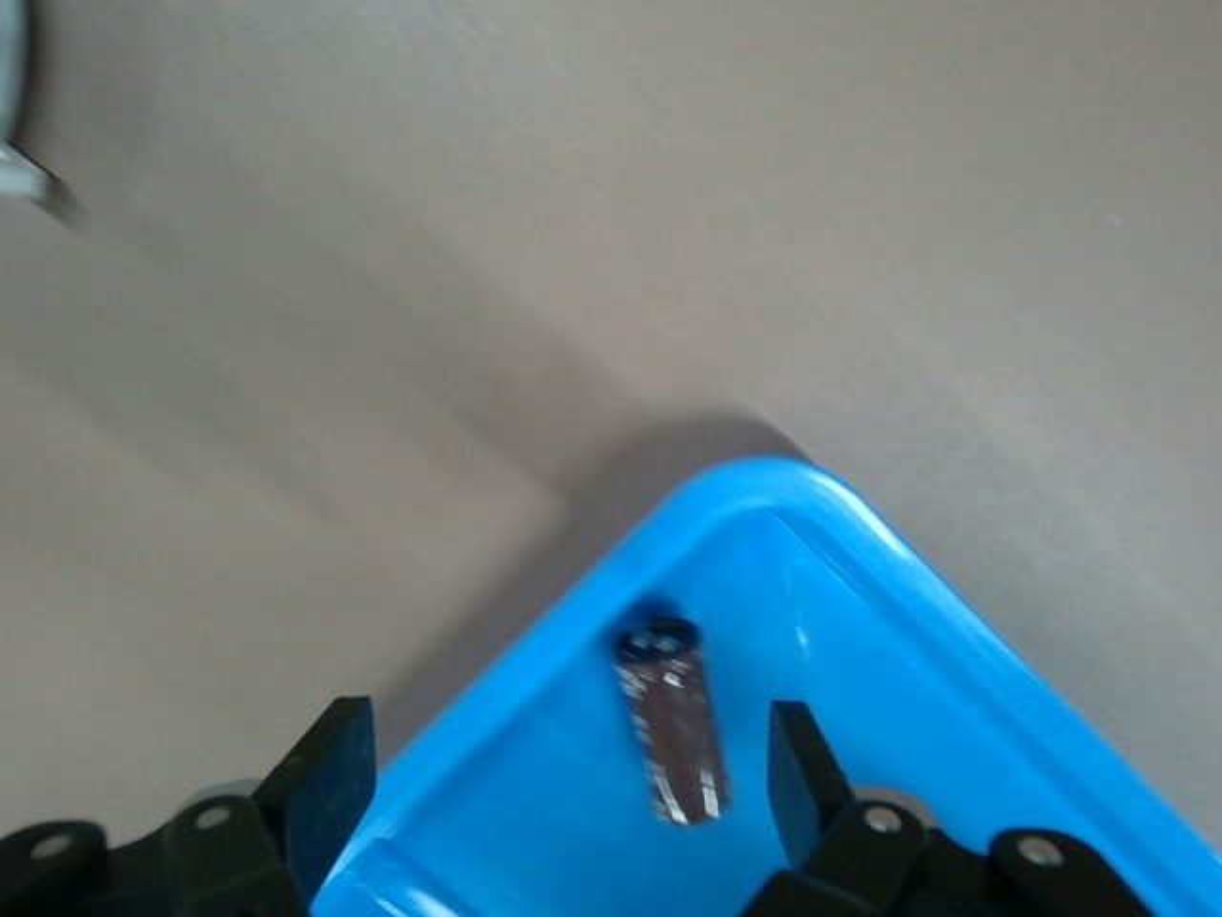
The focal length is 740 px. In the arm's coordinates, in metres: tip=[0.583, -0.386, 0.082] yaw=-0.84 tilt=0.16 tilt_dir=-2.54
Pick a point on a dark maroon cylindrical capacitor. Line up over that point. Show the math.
Dark maroon cylindrical capacitor: pixel (659, 663)
Spot straight below the gripper: (585, 634)
Gap right in the picture ≈ 0.021 m
Gap up in the picture ≈ -0.012 m
Picture right, in the arm's axes = (cos(yaw), sin(yaw)) = (cos(-0.84), sin(-0.84)) = (0.667, -0.745)
Picture up, in the arm's axes = (-sin(yaw), cos(yaw)) = (0.745, 0.667)
Move = gap right × picture right + gap up × picture up = 0.021 × (0.667, -0.745) + (-0.012) × (0.745, 0.667) = (0.005, -0.024) m
Goal = tip + move = (0.583, -0.386) + (0.005, -0.024) = (0.588, -0.410) m
Distance to move = √(0.005² + (-0.024)²) = 0.025 m
Lined up before the move (within 0.02 m)? 0.025 ≥ 0.02, so no
